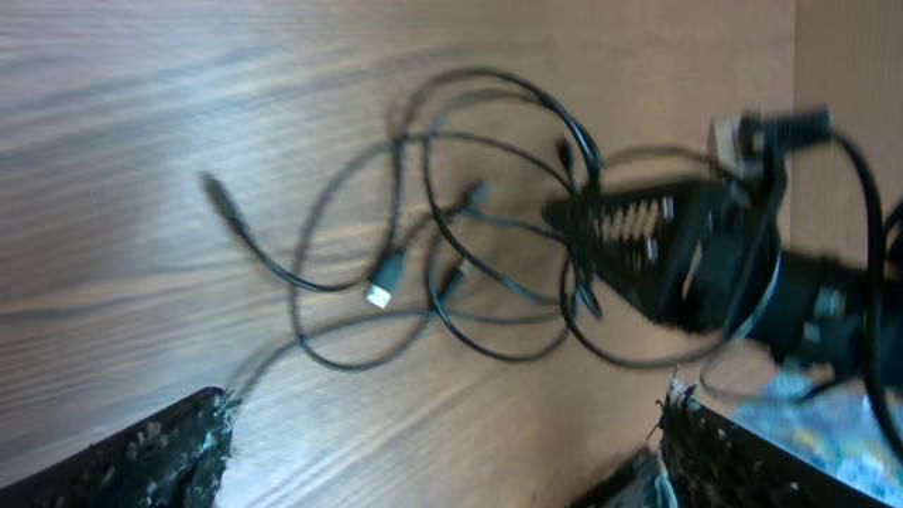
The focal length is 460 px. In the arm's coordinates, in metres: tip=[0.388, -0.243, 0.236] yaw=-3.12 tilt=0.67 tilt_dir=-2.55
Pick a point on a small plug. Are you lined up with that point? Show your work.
Small plug: at (384, 280)
Where the gripper would land if lowered straight down: (242, 270)
Error right in the image: about 0.100 m
Error up in the image: about -0.014 m
Image right, in the arm's axes = (cos(yaw), sin(yaw)) = (cos(-3.12), sin(-3.12)) = (-1.000, -0.022)
Image up, in the arm's axes = (-sin(yaw), cos(yaw)) = (0.022, -1.000)
Move = error right * image right + error up * image up = 0.100 * (-1.000, -0.022) + (-0.014) * (0.022, -1.000) = (-0.100, 0.012) m
Target = tip + move = (0.388, -0.243) + (-0.100, 0.012) = (0.288, -0.231) m
Length of the move = sqrt((-0.100)^2 + 0.012^2) = 0.101 m
Lined up (within 0.02 m)? 0.101 >= 0.02, so no
